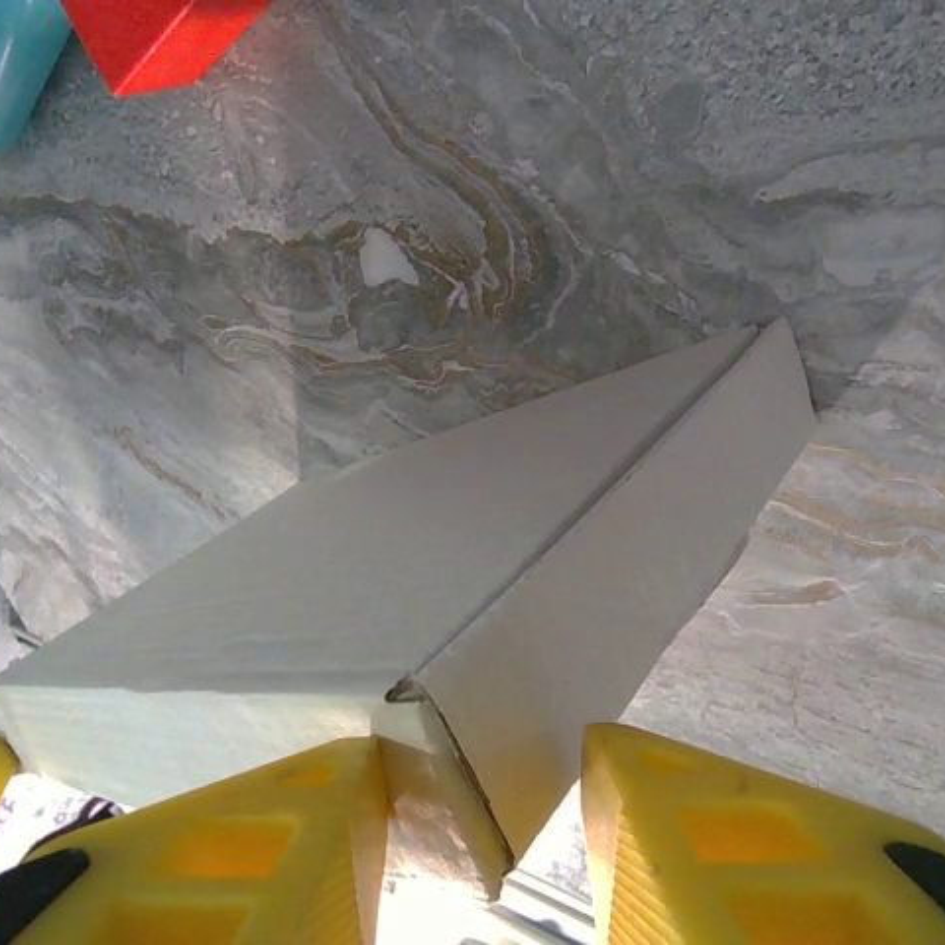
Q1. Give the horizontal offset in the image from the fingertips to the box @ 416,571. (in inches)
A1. Left 0.4 in.

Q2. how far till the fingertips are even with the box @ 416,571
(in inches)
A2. 1.3 in.

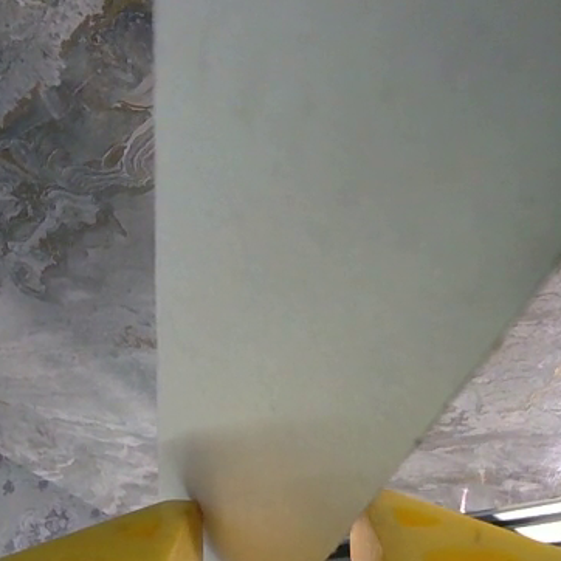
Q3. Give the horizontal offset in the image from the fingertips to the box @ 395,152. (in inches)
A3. Right 0.4 in.

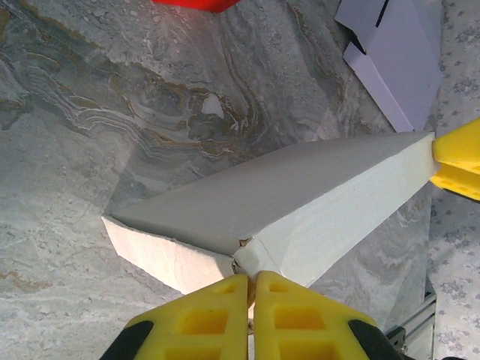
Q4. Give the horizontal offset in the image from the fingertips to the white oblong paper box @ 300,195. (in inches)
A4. Right 0.9 in.

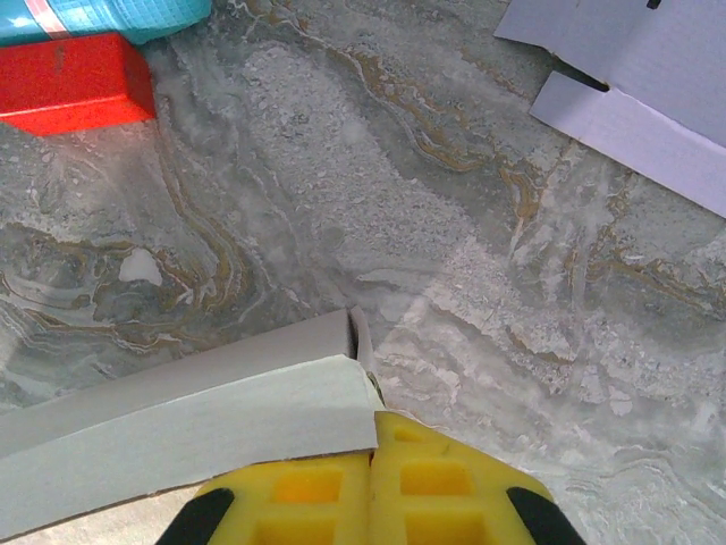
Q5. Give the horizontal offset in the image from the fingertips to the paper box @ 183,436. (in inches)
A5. Left 1.3 in.

